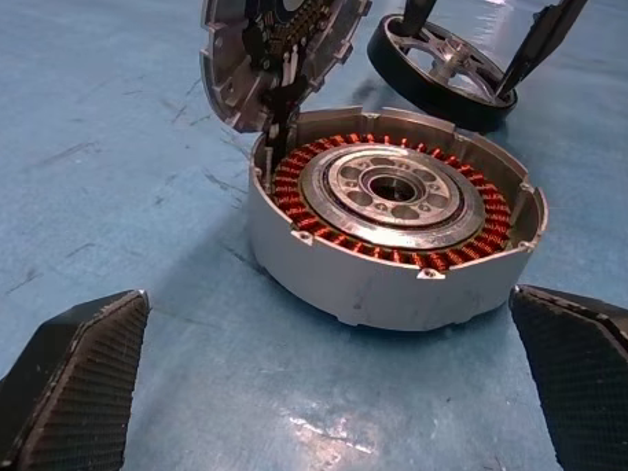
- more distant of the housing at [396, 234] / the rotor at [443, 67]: The rotor
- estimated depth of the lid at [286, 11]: 163 mm
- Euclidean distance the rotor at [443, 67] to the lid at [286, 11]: 139 mm
